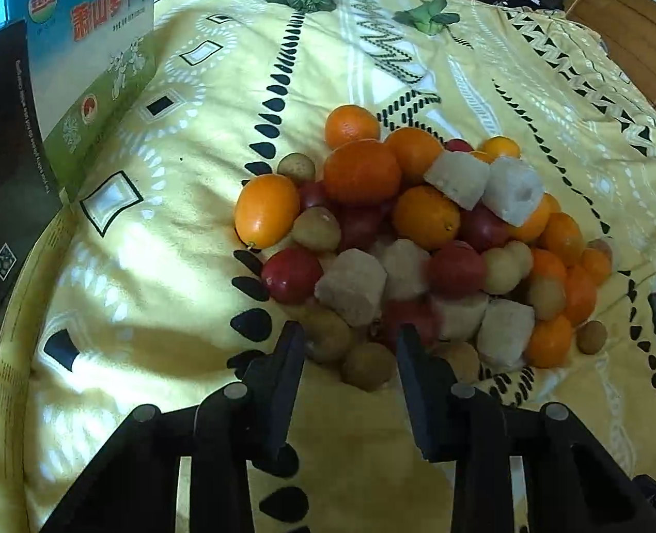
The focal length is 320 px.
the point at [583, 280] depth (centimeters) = 16.2
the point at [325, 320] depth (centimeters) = 13.5
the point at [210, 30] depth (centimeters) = 26.0
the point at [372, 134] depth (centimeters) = 20.4
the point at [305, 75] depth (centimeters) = 25.1
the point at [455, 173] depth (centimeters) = 14.1
